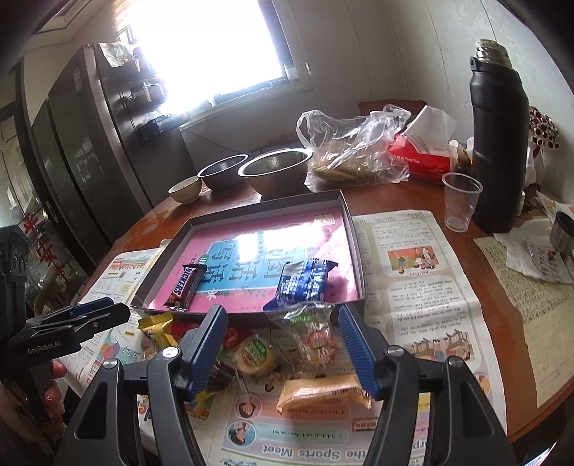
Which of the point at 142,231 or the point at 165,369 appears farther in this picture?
the point at 142,231

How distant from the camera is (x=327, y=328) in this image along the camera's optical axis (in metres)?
0.168

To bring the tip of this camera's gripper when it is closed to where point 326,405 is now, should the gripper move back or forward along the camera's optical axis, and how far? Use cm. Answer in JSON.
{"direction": "forward", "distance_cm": 2.2}

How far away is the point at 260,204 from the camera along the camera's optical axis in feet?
1.267

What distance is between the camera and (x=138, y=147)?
87.2cm

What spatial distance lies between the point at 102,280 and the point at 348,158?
0.625 metres

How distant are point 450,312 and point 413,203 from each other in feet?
0.760

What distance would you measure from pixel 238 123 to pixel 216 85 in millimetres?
357

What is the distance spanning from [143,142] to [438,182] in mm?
1262

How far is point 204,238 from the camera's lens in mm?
399

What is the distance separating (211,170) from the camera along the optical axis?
26.43 inches

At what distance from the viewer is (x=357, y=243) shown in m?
0.240

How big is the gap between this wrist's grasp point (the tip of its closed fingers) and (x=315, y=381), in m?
0.079

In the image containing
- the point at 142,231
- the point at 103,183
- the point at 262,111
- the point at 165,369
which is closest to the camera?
the point at 165,369

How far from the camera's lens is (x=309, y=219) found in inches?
14.03

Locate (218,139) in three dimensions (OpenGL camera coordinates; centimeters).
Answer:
(-44.8, 75.5, -130.7)

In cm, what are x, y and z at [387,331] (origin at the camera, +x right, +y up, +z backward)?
(10.1, -7.9, -18.9)

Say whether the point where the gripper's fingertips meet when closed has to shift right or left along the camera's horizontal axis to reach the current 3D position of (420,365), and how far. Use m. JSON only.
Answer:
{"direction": "right", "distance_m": 0.053}

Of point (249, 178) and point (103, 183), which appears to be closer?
point (249, 178)

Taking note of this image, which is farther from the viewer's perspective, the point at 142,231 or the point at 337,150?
the point at 142,231

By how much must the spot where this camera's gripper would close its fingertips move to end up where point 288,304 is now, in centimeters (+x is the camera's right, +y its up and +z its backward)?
(0.3, -1.9, -9.1)

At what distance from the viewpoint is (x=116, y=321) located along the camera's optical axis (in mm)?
143

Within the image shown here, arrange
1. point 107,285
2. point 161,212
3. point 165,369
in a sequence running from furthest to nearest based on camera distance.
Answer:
point 161,212
point 107,285
point 165,369

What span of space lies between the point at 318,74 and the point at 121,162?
47.15 inches

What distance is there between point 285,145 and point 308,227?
1.176 meters

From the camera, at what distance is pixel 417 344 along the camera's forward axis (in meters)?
0.168

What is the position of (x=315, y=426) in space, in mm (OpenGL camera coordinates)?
(25, -145, -138)
